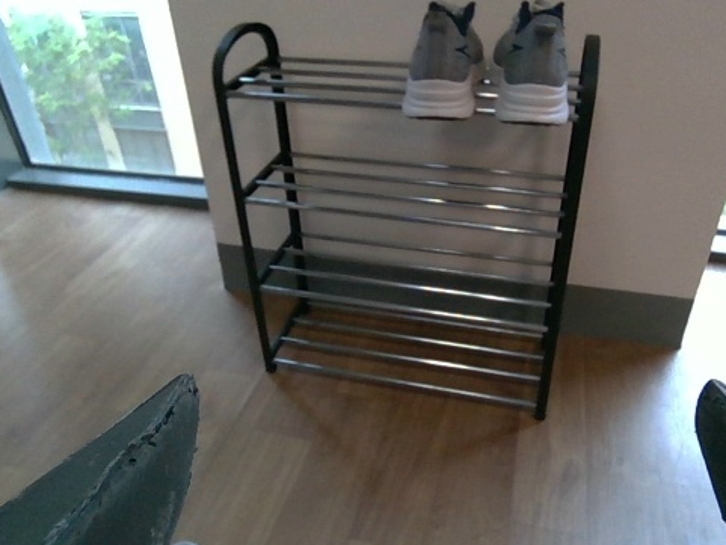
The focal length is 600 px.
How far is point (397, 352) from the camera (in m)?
1.084
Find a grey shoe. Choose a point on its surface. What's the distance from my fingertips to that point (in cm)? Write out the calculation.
Where the fingertips would meet: pixel (446, 395), depth ≈ 10.0 cm
Grey shoe: pixel (444, 71), depth ≈ 70.5 cm
Forward = object depth - fingertip depth = 70.5 - 10.0 = 60.5 cm
Right of the fingertips ≈ 4.6 cm
Down from the fingertips ≈ -24.4 cm
Distance = sqrt(forward^2 + right^2 + down^2) = sqrt(60.5^2 + 4.6^2 + (-24.4)^2) = 65.4 cm
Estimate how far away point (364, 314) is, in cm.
116.7
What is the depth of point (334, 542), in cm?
79.2
